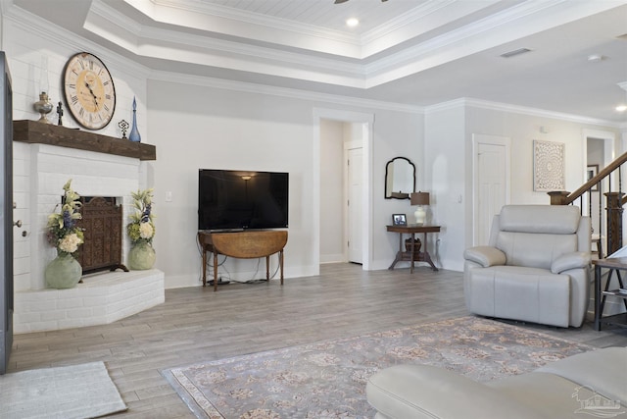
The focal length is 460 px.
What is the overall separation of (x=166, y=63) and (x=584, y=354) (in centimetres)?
455

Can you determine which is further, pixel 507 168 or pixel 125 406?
pixel 507 168

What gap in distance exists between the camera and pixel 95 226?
13.8 ft

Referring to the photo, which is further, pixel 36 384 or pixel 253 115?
pixel 253 115

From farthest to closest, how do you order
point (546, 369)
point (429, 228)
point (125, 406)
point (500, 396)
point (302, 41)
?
point (429, 228) > point (302, 41) > point (125, 406) > point (546, 369) > point (500, 396)

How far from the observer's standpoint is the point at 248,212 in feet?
17.8

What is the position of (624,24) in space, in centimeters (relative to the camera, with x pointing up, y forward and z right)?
(151, 376, 254)

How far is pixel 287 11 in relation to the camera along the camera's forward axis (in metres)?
4.61

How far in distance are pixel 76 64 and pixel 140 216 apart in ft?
4.91

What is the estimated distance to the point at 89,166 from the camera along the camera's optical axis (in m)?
4.11

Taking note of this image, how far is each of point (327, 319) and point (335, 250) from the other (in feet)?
12.5

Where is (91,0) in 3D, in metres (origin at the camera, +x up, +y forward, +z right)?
(1.56, 3.43, -1.66)

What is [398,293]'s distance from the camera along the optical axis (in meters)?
4.90

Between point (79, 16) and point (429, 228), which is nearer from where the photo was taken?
point (79, 16)

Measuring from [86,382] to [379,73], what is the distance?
464 centimetres

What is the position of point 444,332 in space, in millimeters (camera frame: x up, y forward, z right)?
(-908, 3412, 969)

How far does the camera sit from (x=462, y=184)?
21.8 feet

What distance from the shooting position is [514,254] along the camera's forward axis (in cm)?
410

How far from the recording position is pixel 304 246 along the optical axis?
6.11 meters

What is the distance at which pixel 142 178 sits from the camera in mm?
4941

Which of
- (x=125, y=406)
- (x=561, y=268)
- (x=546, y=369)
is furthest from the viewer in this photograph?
(x=561, y=268)

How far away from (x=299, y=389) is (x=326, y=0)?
3.51 metres

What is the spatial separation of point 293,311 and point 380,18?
3.09m
